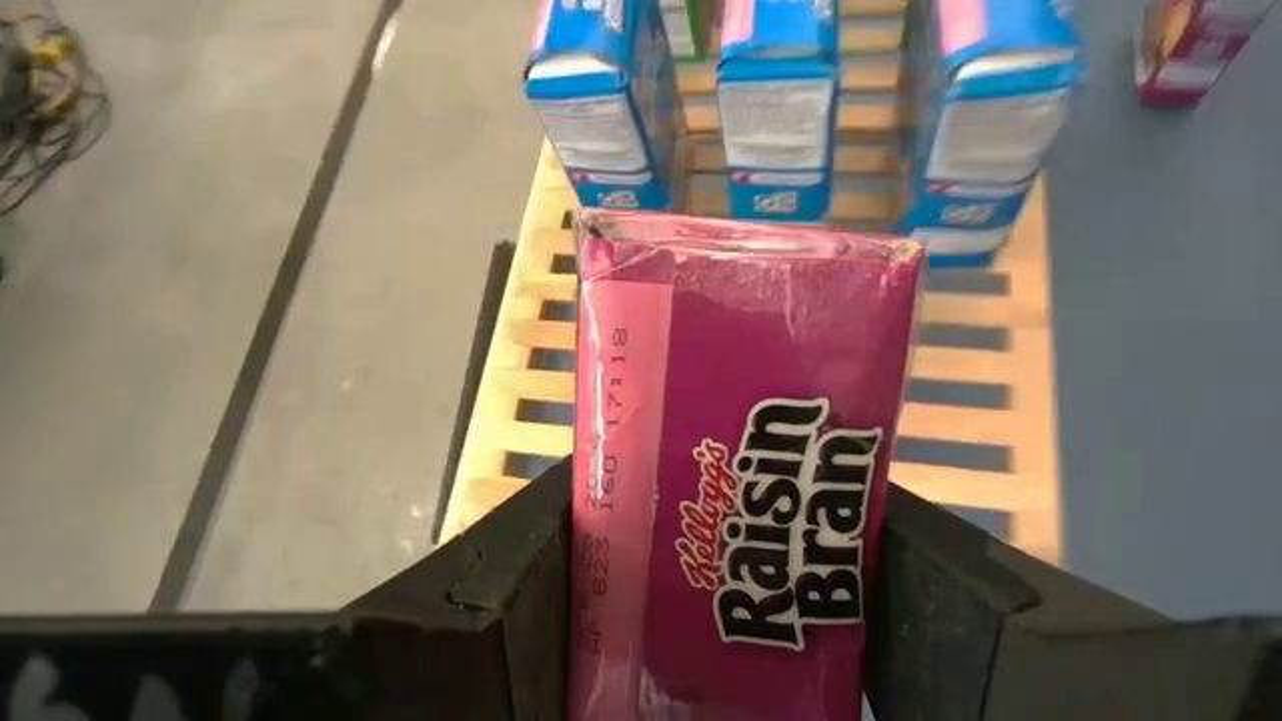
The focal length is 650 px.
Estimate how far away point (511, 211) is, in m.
1.59
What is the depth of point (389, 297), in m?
1.57
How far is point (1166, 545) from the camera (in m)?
0.38
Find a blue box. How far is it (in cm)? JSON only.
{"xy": [782, 59], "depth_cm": 20.8}
